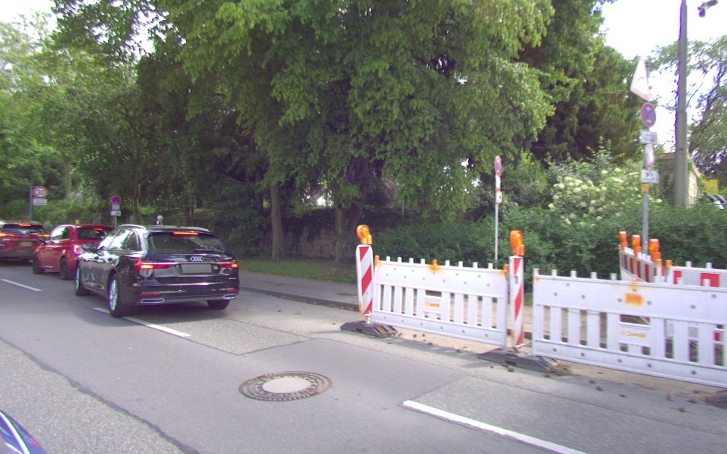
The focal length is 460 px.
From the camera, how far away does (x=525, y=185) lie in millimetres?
14574

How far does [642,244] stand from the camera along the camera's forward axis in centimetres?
723

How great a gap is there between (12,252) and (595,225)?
58.9 feet

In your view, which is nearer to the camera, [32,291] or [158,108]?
[32,291]

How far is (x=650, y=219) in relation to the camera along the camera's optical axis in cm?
866

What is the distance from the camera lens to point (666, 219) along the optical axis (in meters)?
8.53

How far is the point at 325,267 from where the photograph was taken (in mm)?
16015

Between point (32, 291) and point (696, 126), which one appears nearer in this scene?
point (32, 291)

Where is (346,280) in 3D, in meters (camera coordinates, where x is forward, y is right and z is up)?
(11.92, -0.43, -1.33)

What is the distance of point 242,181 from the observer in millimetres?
20693

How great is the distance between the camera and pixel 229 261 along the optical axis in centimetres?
750

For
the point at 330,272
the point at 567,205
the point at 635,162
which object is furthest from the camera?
the point at 635,162

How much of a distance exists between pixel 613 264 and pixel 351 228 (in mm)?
9304

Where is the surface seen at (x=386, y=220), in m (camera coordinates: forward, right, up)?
(17.53, 0.86, 0.23)

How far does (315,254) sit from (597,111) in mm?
16524

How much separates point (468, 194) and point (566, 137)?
14.5 metres

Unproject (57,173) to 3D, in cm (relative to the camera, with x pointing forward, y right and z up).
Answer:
(3779, -2422, 418)

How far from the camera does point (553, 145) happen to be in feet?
78.8

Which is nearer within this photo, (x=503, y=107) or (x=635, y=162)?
(x=503, y=107)

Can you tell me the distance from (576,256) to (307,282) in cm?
646

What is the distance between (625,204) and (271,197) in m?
12.1

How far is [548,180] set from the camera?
14.4 metres

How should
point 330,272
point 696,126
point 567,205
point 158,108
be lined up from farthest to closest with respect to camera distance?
point 696,126 → point 158,108 → point 330,272 → point 567,205
